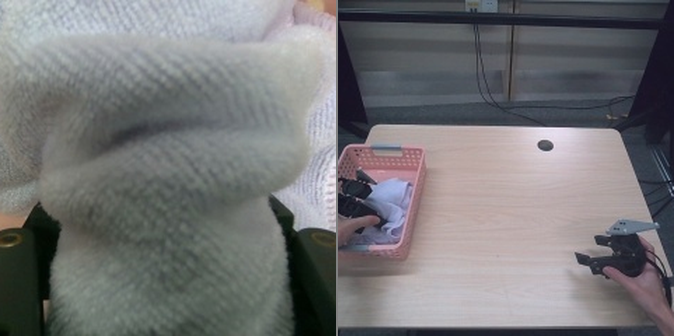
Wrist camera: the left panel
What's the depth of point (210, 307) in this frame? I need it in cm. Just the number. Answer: 5.8
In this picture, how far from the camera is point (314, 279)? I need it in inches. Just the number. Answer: 2.7
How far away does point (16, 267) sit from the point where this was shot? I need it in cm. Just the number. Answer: 6.1
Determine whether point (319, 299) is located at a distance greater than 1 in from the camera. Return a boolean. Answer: True
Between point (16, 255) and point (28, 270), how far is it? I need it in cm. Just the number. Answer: 0.6
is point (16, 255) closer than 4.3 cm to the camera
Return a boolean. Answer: False
